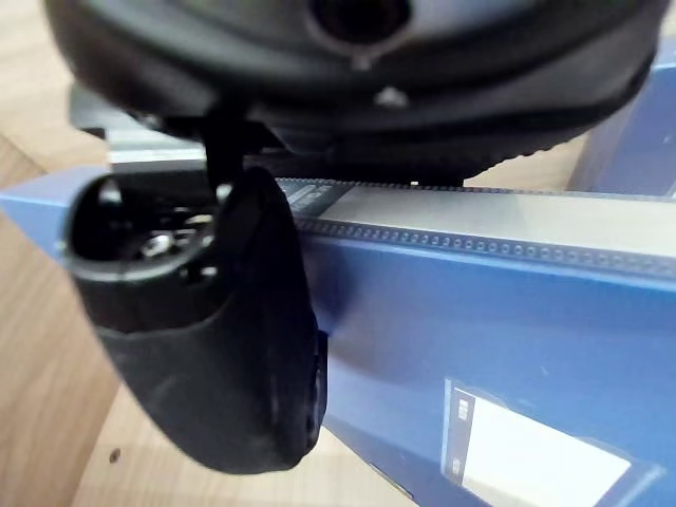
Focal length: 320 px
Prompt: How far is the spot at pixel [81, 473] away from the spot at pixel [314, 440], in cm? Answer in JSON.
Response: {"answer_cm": 39.8}

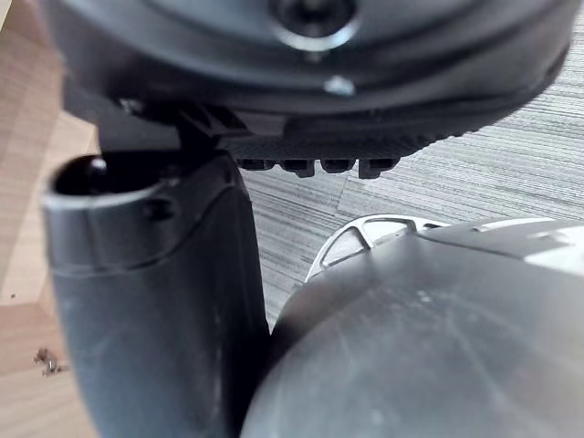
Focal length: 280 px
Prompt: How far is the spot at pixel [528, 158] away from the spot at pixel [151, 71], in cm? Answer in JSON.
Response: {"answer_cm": 66.7}

